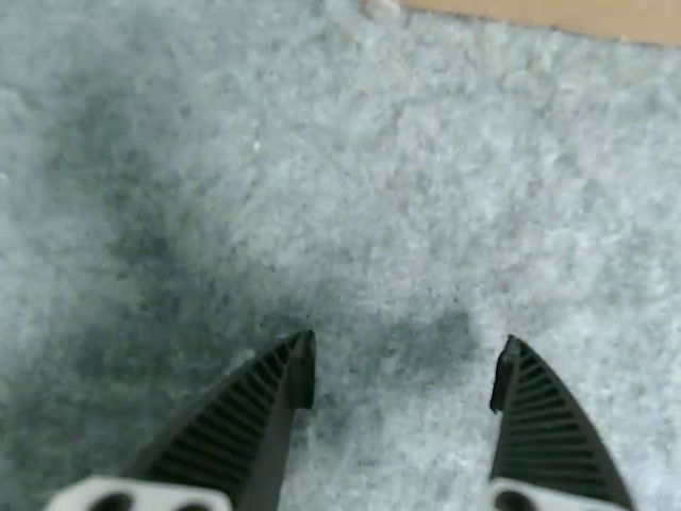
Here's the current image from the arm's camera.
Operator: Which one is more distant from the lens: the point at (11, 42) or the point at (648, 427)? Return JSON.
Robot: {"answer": "point at (11, 42)"}
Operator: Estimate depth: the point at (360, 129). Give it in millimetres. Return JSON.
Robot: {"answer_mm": 139}
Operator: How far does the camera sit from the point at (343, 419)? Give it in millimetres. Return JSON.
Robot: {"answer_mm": 128}
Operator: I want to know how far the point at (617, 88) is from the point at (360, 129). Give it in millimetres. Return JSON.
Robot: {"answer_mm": 75}
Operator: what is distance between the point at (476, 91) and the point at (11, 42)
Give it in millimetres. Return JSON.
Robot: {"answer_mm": 143}
